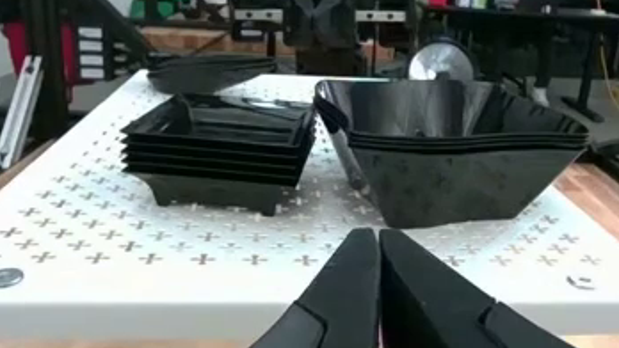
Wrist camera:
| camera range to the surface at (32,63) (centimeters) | 71.1 |
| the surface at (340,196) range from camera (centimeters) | 23.2 |
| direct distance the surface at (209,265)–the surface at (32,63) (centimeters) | 63.4 |
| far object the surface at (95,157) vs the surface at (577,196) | surface at (577,196) |
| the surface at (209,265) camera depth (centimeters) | 17.8 |
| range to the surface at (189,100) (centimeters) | 25.4 |
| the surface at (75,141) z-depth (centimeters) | 28.1 |
